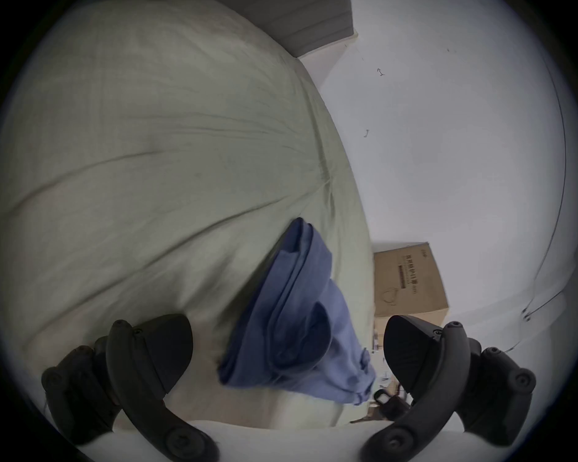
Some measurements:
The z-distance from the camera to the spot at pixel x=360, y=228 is 76.9 centimeters.
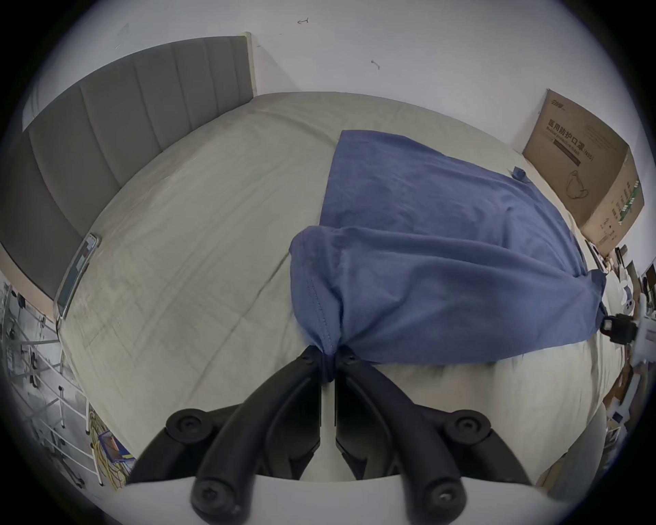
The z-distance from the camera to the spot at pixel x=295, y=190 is 21.4 centimeters.
